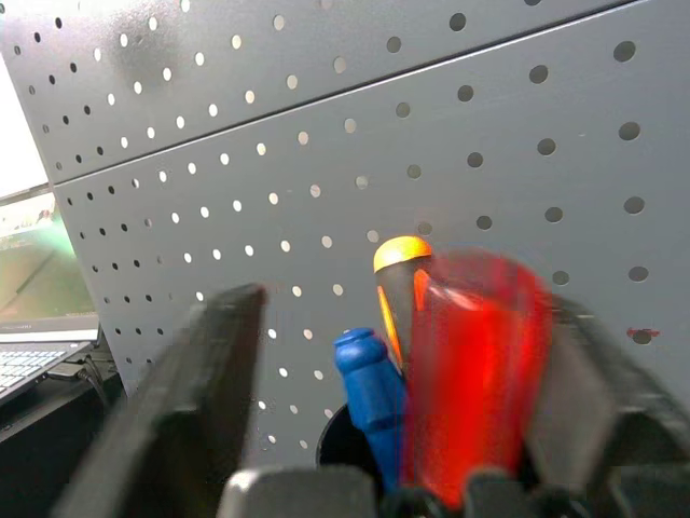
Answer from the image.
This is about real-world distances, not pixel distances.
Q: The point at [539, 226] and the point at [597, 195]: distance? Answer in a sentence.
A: The direct distance between the point at [539, 226] and the point at [597, 195] works out to 24 millimetres.
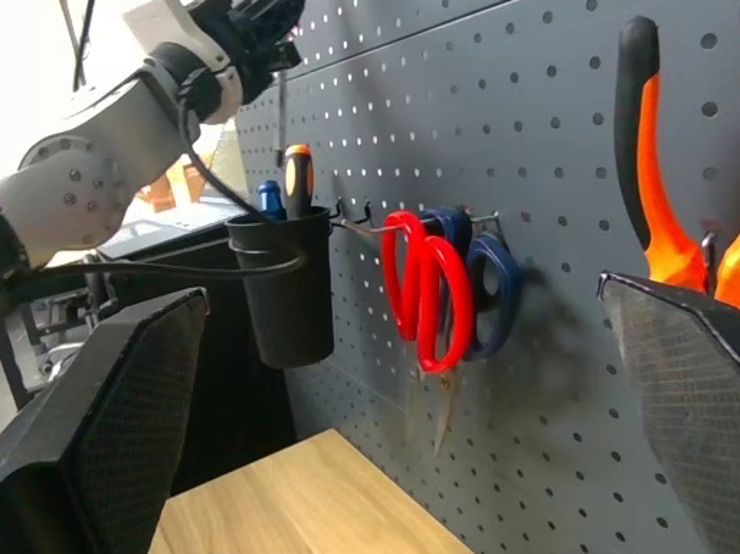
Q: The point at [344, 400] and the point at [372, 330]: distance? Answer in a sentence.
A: The direct distance between the point at [344, 400] and the point at [372, 330] works out to 142 millimetres.
